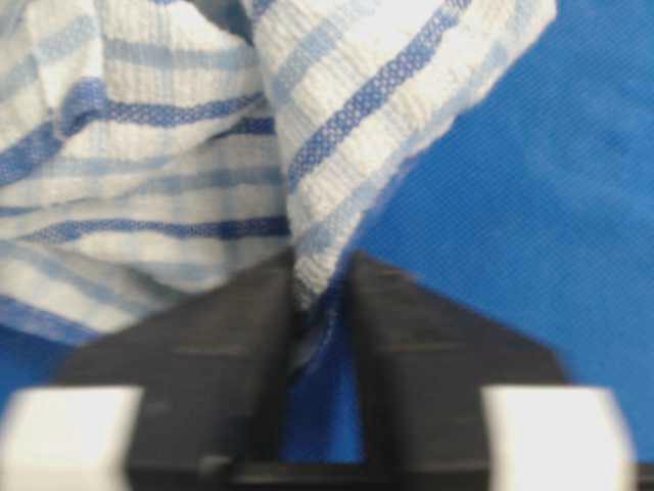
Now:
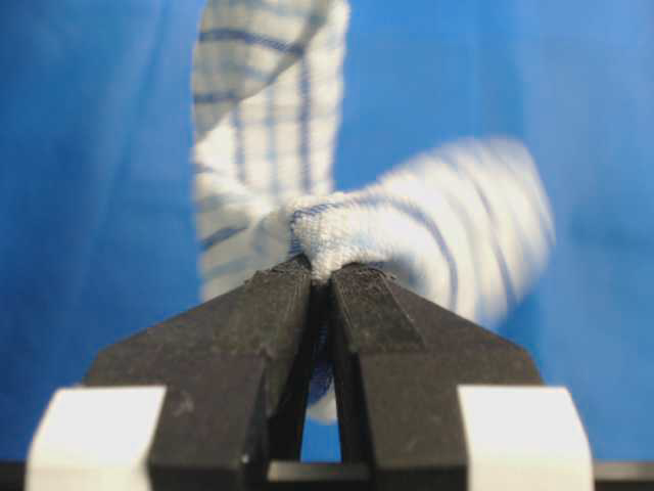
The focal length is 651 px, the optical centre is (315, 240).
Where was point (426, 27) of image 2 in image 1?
out of view
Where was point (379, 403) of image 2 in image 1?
on the gripper
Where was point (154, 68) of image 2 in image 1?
out of view
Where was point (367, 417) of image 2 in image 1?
on the gripper
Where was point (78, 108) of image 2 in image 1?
out of view
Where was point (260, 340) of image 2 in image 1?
on the gripper
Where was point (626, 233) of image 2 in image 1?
out of view
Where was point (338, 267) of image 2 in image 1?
moved
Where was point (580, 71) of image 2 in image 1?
out of view
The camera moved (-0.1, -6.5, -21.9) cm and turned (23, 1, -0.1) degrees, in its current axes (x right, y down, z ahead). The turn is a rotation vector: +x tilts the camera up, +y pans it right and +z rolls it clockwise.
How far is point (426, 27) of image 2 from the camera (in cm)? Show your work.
Same point in image 1: out of view, so can't triangulate
Estimated depth ≈ 55.1 cm
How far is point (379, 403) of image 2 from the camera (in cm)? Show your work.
Same point in image 1: it moves with the camera, so can't triangulate
Estimated depth ≈ 8.7 cm
